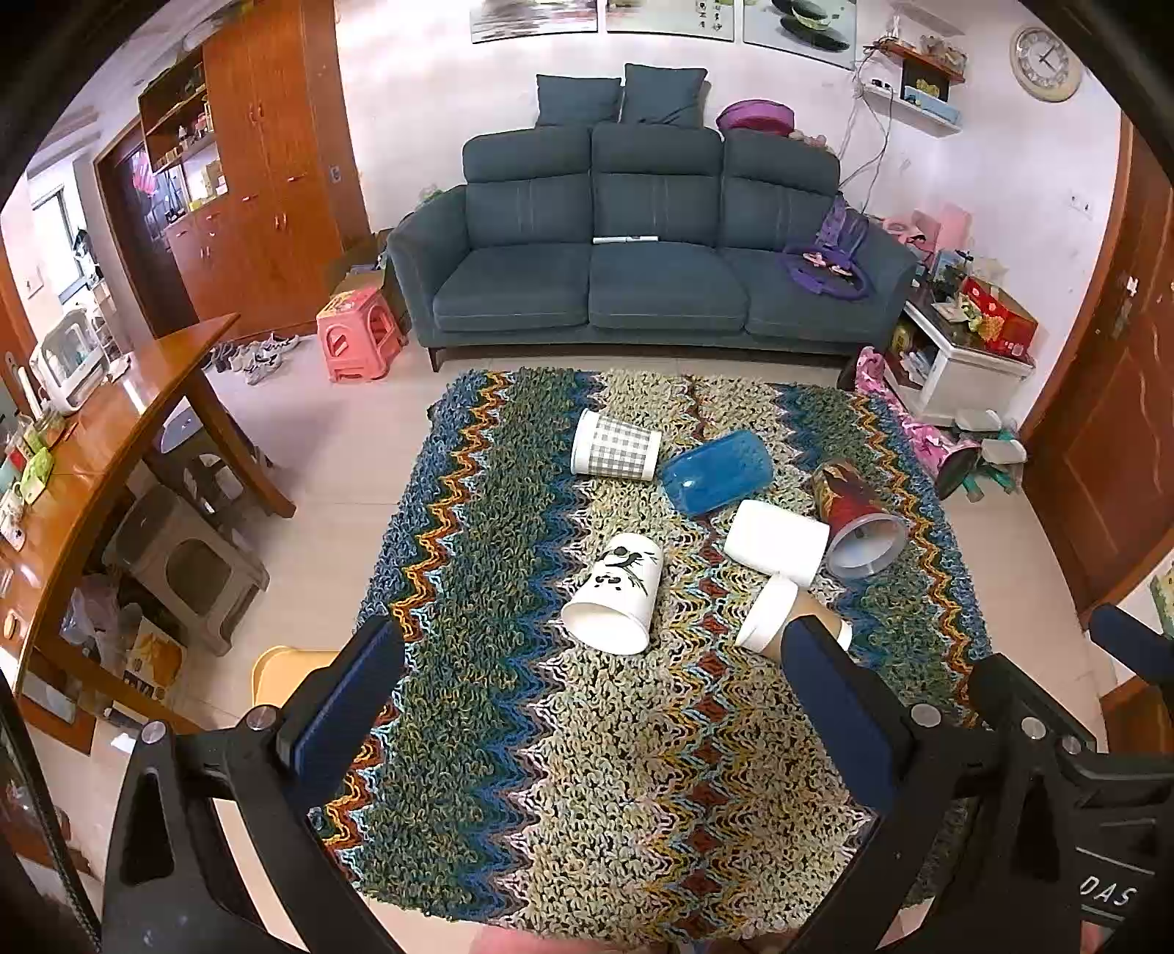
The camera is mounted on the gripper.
Which way, right or left, should the view swing so the shot moves off the red patterned cup at (x=859, y=519) and onto the white panda cup at (x=615, y=595)?
left

To move the plain white cup at (x=776, y=544) closer to the middle of the picture, which way would it have to go, right or left?
left

